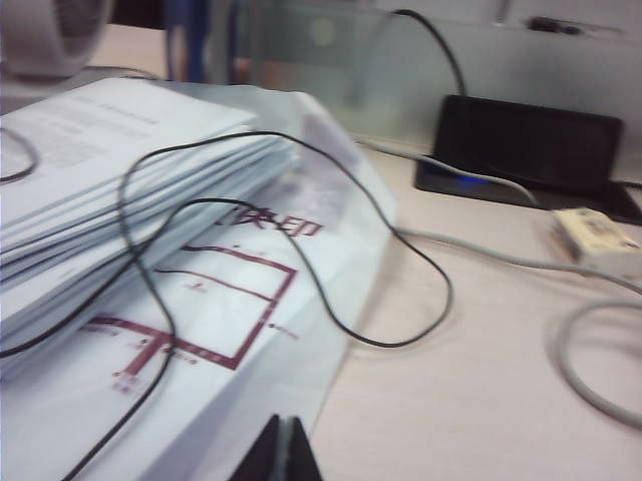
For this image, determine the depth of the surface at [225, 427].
Around 237 mm.
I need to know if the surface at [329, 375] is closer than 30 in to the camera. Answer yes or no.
Yes.
